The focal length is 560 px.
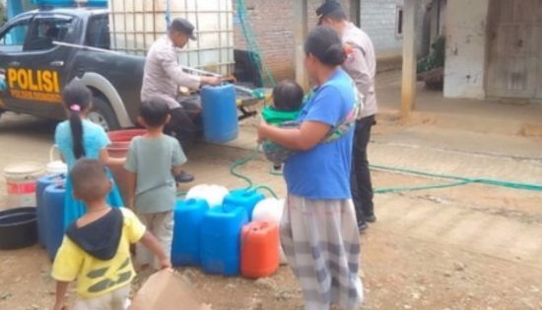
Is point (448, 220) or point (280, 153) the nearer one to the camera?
point (280, 153)

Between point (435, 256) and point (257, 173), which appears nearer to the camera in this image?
point (435, 256)

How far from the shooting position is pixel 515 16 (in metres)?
9.57

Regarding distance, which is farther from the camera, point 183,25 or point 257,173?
point 257,173

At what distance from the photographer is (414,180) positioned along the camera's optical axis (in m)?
6.05

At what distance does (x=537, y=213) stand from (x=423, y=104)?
5.29m

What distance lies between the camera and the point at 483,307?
11.0ft

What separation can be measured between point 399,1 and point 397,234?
56.9 feet

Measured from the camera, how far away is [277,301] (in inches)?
137

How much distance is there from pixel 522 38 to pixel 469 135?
2.61 metres

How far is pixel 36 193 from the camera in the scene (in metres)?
4.18

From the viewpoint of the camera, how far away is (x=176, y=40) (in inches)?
203

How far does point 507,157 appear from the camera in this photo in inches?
274

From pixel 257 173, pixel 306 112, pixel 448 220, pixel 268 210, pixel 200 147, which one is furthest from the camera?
pixel 200 147

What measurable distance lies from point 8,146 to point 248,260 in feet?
18.1

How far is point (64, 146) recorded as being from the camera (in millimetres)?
3605

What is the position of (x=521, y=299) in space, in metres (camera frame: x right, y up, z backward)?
(1.53, -0.88, -3.45)

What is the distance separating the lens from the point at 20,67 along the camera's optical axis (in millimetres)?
7511

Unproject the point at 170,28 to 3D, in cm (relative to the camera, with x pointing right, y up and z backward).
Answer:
(-91, 115, -510)

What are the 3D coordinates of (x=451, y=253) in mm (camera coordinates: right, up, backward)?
(1334, -723, -4166)

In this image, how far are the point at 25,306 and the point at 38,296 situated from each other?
0.13m

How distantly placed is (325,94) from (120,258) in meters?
1.26

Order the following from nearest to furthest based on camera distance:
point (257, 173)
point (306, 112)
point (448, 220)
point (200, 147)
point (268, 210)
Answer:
point (306, 112), point (268, 210), point (448, 220), point (257, 173), point (200, 147)
